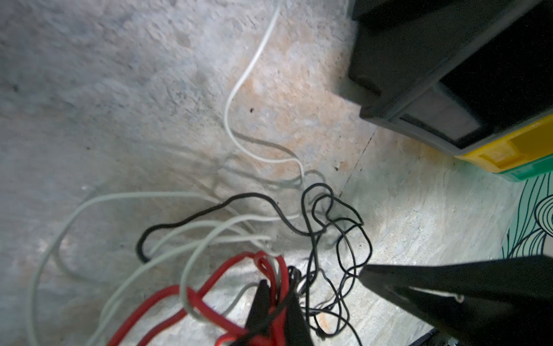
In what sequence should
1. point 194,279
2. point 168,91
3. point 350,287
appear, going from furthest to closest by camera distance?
point 350,287 > point 194,279 > point 168,91

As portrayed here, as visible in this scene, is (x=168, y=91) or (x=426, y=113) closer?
(x=168, y=91)

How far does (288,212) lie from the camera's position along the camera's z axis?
11.8cm

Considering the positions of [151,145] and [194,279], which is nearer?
[151,145]

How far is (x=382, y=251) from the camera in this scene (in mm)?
186

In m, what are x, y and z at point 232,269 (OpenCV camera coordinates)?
(-0.022, 0.047, 0.106)

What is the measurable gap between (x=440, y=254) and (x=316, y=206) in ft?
0.87

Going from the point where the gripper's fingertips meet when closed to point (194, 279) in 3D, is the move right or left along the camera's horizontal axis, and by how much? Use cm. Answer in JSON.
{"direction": "left", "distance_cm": 3.8}

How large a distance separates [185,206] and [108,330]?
0.06 m

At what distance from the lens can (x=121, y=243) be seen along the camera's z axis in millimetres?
78

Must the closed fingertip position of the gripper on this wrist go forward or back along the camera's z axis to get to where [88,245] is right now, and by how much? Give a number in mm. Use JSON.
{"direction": "back", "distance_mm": 21}

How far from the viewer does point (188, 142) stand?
83 mm

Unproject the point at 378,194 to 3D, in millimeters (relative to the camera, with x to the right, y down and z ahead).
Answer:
(90, 13, 163)

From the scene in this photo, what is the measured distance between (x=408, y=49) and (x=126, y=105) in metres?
0.12

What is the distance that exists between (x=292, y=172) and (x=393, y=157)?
10.4cm

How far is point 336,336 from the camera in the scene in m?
0.18

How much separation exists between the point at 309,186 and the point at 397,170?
0.10 meters

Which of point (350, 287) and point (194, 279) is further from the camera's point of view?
point (350, 287)

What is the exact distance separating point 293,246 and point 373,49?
11.6cm

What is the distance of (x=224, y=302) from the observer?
109 mm

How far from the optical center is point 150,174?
0.08 metres

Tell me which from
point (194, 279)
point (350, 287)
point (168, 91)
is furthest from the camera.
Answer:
point (350, 287)

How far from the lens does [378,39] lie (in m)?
0.10

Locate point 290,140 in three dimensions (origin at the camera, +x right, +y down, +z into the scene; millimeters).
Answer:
(10, -20, 108)

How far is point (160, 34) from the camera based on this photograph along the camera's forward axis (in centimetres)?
7.1

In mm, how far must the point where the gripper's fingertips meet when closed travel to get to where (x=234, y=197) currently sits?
46

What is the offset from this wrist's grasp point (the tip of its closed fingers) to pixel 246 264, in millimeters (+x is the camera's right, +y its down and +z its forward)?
(-14, -5, 16)
